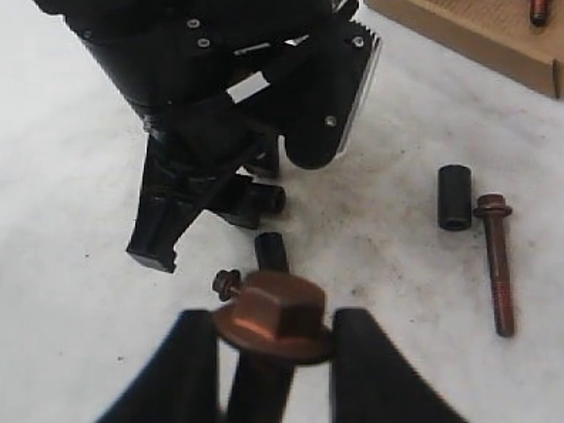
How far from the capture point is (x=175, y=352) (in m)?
0.10

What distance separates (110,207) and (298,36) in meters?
0.25

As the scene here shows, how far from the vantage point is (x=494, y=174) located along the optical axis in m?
0.40

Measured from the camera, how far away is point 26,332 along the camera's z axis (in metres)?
0.47

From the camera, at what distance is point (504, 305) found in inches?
14.44

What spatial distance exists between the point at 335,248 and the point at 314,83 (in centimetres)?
14.3

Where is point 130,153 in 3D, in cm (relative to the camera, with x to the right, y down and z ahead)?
(-10.9, -4.2, 50.0)

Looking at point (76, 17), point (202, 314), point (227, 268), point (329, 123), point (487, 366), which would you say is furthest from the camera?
point (227, 268)

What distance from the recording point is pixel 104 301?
459mm

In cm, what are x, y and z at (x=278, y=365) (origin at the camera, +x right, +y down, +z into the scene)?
(-0.1, 2.4, 11.1)

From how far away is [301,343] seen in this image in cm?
11.0

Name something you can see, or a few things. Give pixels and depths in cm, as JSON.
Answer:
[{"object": "cardboard box", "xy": [560, 69], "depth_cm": 37.4}]

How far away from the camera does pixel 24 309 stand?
47.7cm

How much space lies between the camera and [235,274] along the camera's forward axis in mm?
420

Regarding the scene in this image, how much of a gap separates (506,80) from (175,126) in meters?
0.22

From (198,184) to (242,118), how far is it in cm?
4.4

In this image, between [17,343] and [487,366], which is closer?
[487,366]

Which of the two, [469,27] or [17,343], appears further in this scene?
[17,343]
